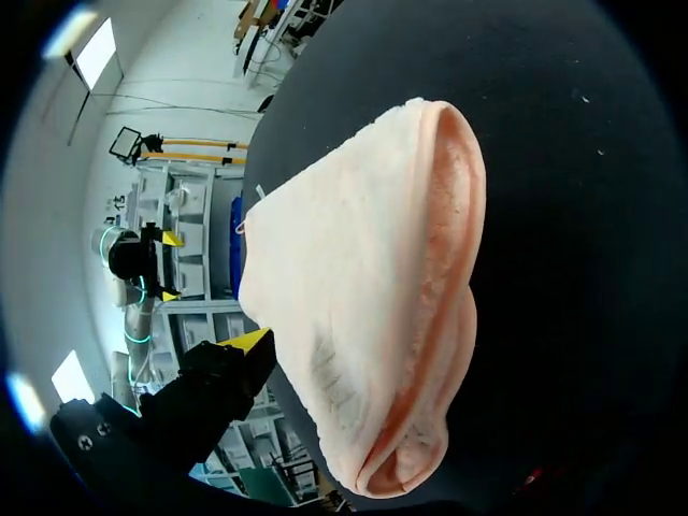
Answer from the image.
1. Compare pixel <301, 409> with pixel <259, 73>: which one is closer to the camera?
pixel <301, 409>
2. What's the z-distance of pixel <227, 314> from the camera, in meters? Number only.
1.84
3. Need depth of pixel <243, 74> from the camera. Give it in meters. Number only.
1.76
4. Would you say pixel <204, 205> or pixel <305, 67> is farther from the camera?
pixel <204, 205>
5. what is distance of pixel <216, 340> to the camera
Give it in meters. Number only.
1.78
